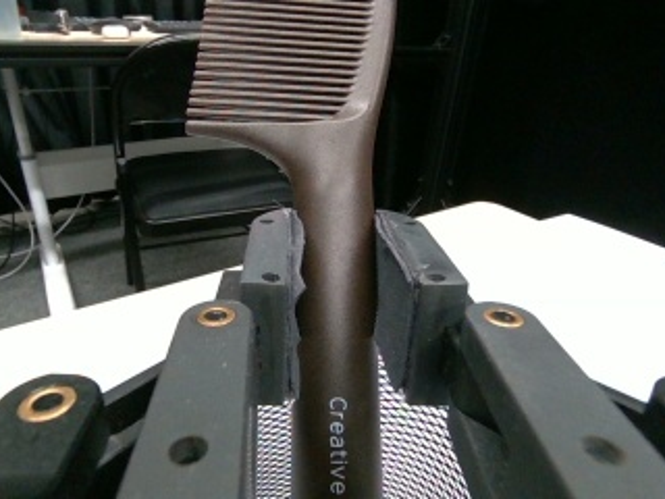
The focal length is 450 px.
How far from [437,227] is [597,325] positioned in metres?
0.193

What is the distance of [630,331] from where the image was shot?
1.042ft

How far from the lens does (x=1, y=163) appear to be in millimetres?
1433

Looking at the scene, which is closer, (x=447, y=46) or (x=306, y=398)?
(x=306, y=398)

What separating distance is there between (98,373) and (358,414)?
0.212 metres

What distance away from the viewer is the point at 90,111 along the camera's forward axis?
1.494m

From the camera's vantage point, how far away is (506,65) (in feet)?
4.085

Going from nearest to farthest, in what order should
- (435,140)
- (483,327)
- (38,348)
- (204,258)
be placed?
(483,327), (38,348), (435,140), (204,258)

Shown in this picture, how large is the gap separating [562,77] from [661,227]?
41.3cm

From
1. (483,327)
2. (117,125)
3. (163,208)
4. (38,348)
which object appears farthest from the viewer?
(163,208)

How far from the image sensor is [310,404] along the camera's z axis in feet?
0.319

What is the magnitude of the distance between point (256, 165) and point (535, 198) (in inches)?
29.42

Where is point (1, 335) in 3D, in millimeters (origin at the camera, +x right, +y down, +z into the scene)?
(-218, 57, 281)

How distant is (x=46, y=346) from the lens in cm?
27.3

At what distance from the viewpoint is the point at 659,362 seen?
0.291m

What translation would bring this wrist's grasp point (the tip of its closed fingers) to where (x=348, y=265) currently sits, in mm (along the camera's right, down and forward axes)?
(1, 2, -10)

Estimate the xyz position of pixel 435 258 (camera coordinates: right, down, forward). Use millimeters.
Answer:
(20, 2, 89)

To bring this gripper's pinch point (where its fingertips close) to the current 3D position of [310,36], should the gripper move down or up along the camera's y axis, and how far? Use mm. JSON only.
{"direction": "up", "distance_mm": 59}

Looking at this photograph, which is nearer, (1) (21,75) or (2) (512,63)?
(2) (512,63)

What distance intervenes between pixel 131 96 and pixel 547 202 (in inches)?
40.31

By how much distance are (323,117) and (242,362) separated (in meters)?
0.070

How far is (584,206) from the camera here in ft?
3.684

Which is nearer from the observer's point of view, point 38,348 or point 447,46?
point 38,348

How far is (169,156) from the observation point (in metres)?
1.180

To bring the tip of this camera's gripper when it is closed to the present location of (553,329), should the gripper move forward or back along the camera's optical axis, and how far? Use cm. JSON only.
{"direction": "forward", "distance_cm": 19.9}

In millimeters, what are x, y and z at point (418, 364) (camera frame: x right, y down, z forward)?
(16, 21, 85)

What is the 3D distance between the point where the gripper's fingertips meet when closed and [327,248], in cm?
1.0
